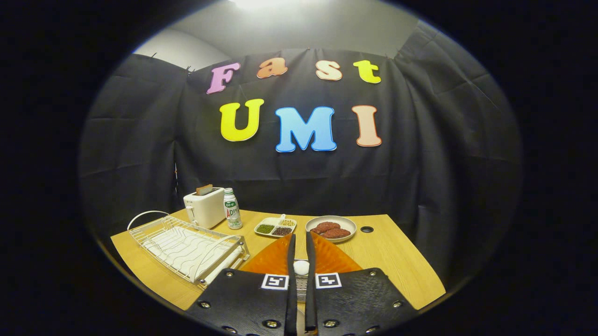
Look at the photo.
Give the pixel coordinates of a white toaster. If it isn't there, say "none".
<204, 207>
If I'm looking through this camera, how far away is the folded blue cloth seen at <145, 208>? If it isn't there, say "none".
none
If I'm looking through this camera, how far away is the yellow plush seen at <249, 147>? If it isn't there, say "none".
none
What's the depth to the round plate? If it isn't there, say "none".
565 millimeters
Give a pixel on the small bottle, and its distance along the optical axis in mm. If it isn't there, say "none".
<232, 209>, 547 millimeters
